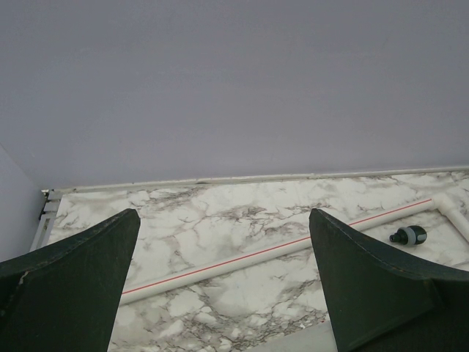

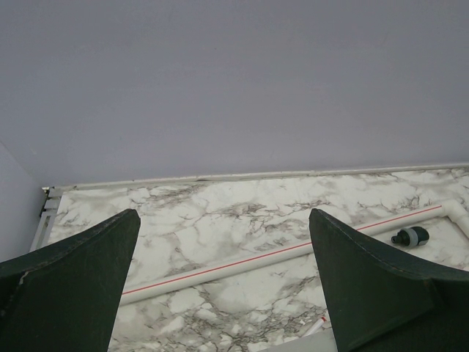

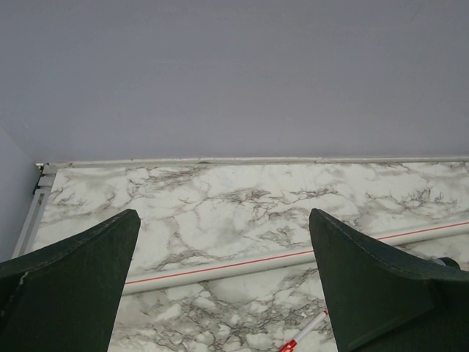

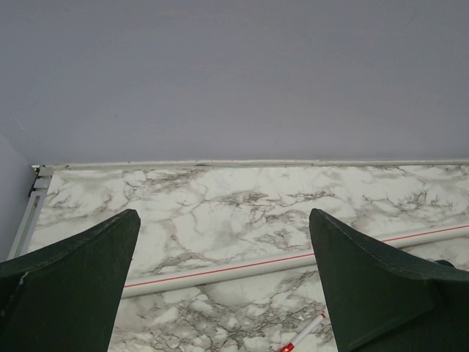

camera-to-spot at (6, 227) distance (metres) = 0.522
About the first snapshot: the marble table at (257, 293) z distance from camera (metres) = 0.507
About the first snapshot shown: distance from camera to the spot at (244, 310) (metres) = 0.489
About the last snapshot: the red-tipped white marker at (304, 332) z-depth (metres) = 0.445
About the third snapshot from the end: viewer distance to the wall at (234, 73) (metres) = 0.464
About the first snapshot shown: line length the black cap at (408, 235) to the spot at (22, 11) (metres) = 0.710
